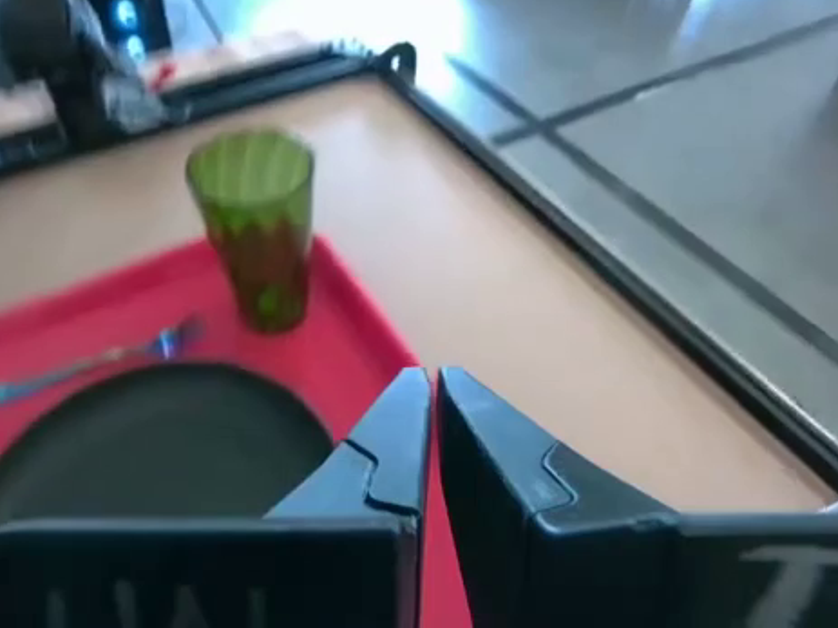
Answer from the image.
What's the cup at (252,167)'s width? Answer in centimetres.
8 centimetres
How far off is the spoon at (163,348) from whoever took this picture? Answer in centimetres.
52 centimetres
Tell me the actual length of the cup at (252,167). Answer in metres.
0.17 metres
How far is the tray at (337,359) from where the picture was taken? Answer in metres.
0.52 metres
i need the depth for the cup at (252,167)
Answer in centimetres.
46 centimetres
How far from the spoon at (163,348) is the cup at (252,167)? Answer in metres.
0.18 metres
